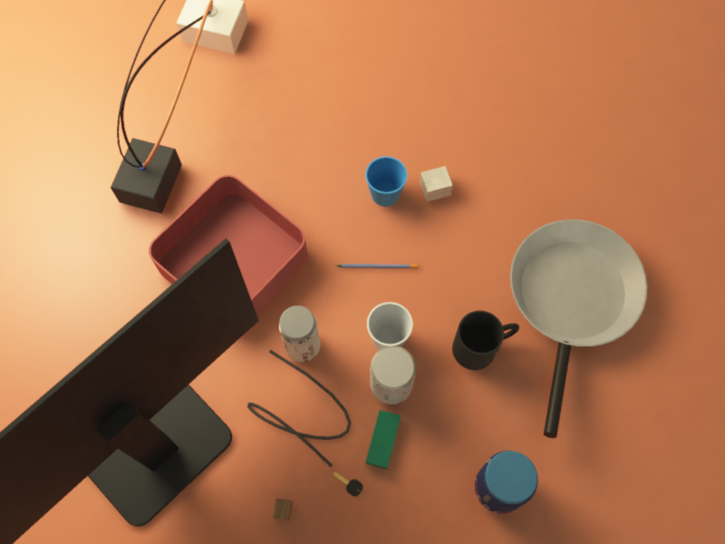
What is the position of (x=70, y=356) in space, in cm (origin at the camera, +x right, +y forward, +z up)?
(-51.3, 148.5, -14.9)

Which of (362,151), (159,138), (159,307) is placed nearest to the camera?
(159,307)

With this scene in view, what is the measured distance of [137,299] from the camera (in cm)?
152.4

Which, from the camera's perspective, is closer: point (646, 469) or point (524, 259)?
point (646, 469)

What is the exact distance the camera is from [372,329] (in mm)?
1451

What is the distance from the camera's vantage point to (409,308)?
59.67 inches

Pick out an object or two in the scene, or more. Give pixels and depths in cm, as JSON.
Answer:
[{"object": "bin", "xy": [246, 234], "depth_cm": 156.7}, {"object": "cup", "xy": [389, 325], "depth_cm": 149.5}]

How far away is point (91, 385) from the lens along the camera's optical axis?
1.050 meters

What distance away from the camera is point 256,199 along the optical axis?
154.1 centimetres

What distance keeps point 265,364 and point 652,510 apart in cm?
69.1

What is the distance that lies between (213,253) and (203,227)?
534 millimetres

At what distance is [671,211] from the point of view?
1585mm

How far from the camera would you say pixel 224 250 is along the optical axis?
1.065 meters

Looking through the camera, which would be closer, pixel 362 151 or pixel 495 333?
pixel 495 333

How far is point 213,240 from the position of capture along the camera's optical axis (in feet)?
5.127

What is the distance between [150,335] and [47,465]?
0.765ft

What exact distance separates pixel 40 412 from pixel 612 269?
1.009 m

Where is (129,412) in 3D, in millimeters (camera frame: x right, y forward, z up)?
(-322, 1165, -194)
